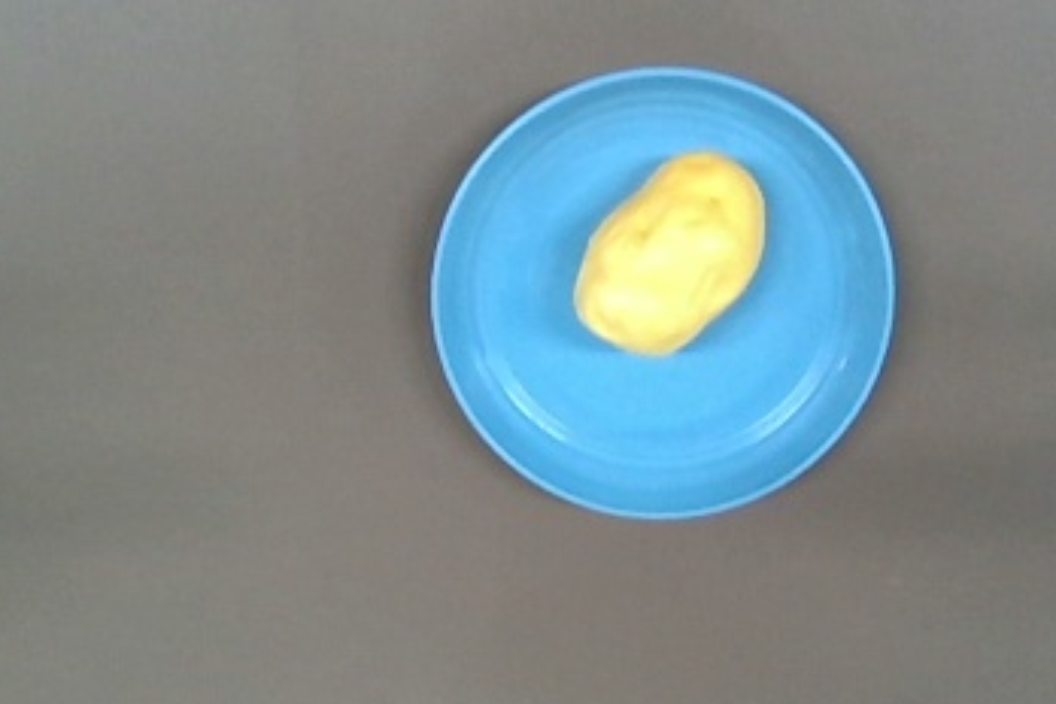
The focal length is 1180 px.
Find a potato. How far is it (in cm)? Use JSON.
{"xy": [675, 250], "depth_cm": 47.5}
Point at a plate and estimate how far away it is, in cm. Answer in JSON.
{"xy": [529, 377], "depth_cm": 53.6}
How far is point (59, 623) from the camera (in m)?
0.578
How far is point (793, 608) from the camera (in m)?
0.571
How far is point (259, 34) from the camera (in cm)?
50.5
